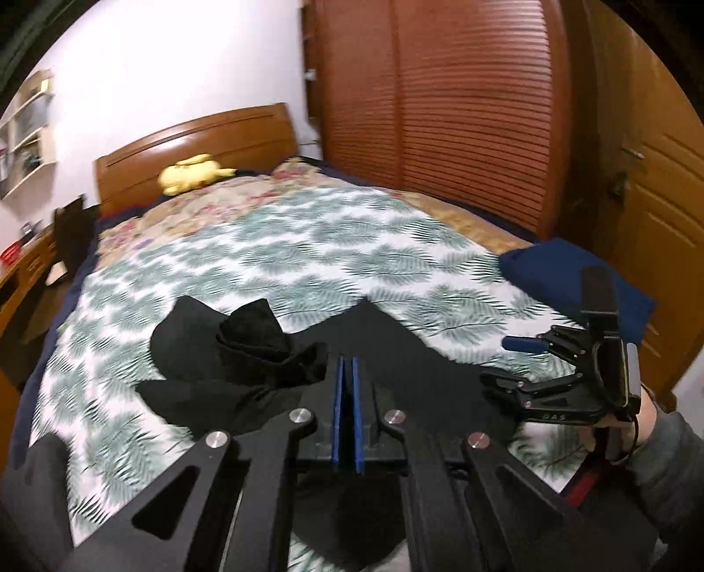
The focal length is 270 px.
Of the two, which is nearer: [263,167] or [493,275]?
[493,275]

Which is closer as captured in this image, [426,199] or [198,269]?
[198,269]

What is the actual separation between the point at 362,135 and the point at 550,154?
95.1 centimetres

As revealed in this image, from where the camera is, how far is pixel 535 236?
0.608 m

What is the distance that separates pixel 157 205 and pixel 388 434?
1.685 metres

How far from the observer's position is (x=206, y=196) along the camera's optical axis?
4.121 ft

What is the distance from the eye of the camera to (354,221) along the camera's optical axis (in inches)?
30.27

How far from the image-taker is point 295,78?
1.529 metres

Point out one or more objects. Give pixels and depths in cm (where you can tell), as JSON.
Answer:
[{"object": "slatted wardrobe", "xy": [440, 110], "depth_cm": 77.4}, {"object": "palm-leaf bedspread", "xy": [308, 247], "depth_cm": 70.2}, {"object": "large black garment", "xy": [418, 365], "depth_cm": 34.8}, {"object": "dark grey garment", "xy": [27, 484]}]

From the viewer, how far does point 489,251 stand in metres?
0.573

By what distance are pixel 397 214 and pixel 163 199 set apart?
135.4 centimetres

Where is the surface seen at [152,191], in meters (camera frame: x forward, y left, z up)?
(1.294, 1.260, 0.643)

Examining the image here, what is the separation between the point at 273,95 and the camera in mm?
1530

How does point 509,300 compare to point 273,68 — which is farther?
point 273,68

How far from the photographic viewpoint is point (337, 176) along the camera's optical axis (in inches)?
51.85

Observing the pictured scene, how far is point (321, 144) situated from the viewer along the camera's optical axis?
159.5 cm

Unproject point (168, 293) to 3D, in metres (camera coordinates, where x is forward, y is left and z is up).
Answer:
(0.582, 0.464, -0.003)

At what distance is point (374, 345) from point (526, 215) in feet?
2.176
